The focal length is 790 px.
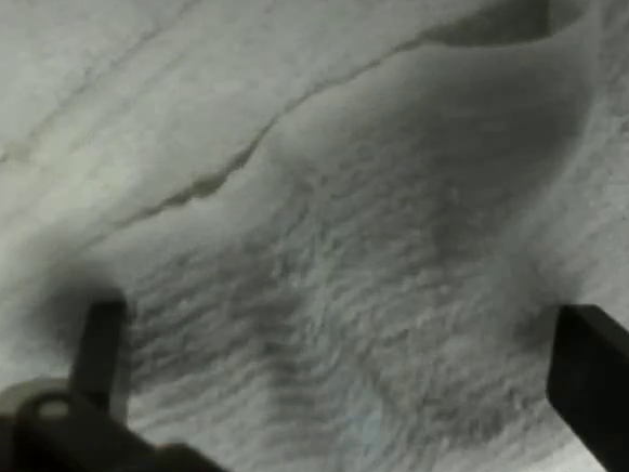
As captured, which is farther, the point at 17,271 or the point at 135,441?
the point at 17,271

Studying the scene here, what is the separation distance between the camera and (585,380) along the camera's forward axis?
156mm

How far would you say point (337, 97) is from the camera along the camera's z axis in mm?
144

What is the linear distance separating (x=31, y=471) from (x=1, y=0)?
3.06 inches

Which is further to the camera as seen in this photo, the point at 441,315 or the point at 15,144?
the point at 441,315

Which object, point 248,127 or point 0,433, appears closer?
point 0,433

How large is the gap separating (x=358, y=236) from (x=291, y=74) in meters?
0.034

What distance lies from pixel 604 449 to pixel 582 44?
0.071 metres

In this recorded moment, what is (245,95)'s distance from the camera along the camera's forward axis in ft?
0.483

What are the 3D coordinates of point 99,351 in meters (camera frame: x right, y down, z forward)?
(-0.037, 0.020, 0.132)

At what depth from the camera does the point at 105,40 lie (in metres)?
0.137

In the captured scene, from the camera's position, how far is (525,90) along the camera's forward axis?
145 mm

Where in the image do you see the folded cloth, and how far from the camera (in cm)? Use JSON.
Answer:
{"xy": [276, 162], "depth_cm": 14.8}

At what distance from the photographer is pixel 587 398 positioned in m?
0.156

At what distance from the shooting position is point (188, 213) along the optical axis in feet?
0.490

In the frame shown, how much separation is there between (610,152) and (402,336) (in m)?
0.052

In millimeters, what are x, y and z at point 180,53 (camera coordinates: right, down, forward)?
(-24, -33, 141)

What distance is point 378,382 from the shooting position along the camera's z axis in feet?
0.562
